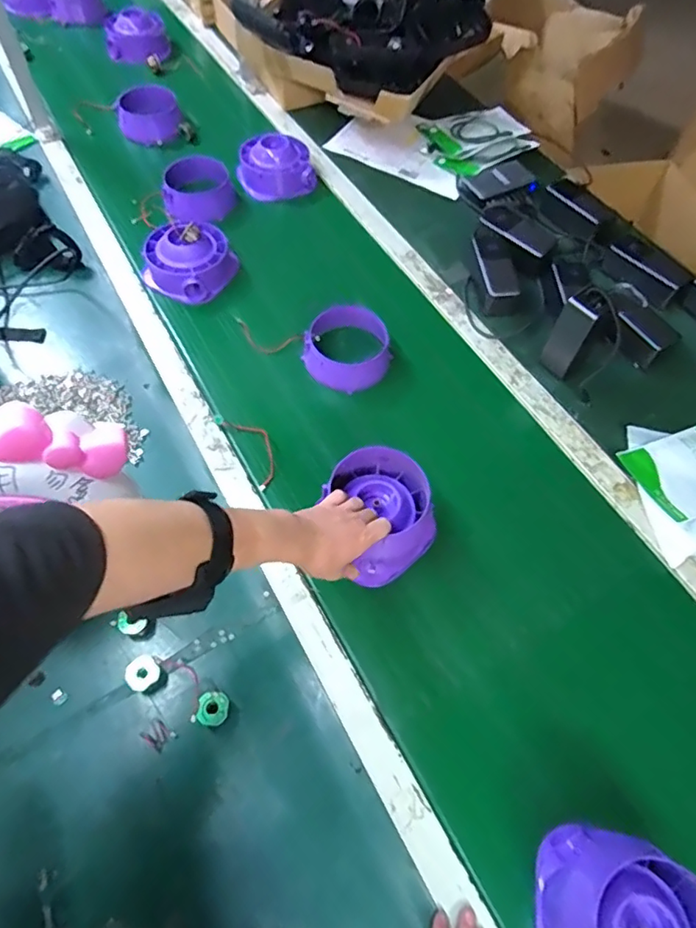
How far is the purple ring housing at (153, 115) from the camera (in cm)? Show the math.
Edges: (116, 117), (183, 117)
Real size ≈ 13.3 cm
Apparent size = 183 − 116 = 67 px
Focal length ≈ 550 px
Depth = focal length × real size ÷ apparent size = 550 × 13.3 ÷ 67 = 109.2 cm
